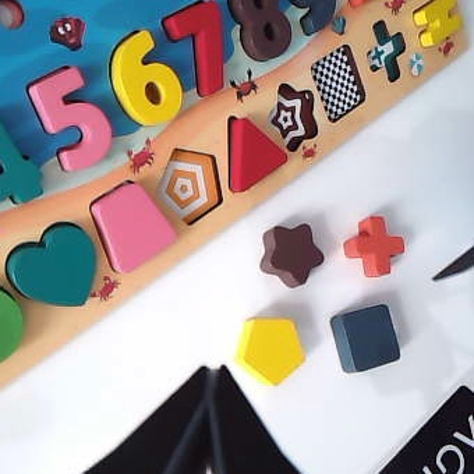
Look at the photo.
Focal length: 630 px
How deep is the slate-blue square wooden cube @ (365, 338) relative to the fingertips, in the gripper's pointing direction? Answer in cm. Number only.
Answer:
18
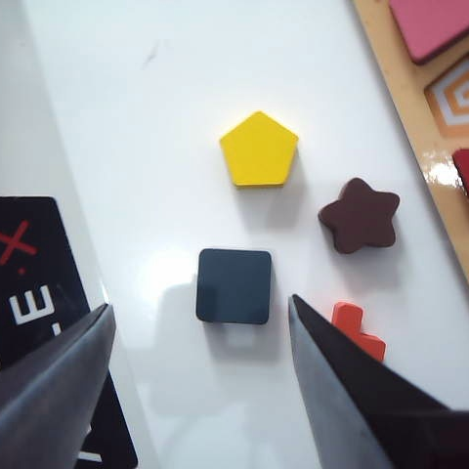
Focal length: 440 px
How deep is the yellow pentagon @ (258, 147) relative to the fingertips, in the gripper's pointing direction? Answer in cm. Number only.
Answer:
8
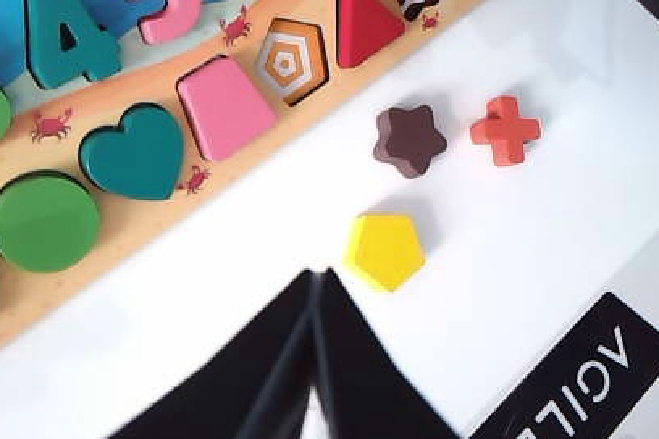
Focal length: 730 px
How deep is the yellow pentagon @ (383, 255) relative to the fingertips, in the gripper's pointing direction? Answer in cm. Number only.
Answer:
16
